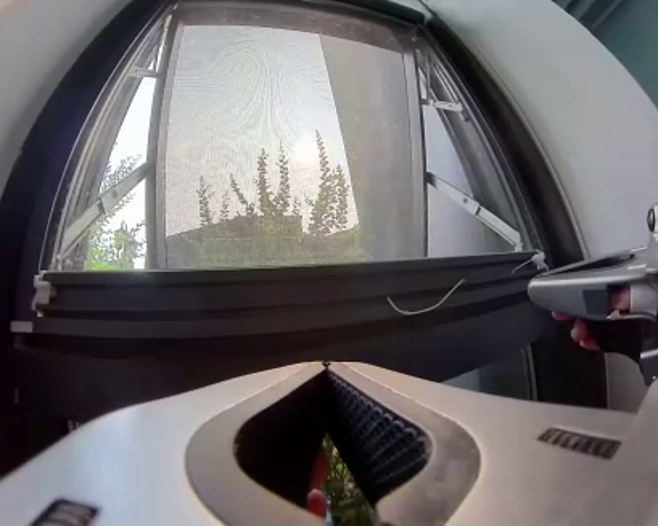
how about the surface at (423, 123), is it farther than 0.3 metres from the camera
Yes.
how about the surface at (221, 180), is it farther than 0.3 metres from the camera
Yes.
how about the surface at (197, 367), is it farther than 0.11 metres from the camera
Yes.
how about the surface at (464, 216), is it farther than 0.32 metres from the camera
Yes.
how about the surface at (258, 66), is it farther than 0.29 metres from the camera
Yes.
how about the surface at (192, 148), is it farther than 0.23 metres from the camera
Yes.
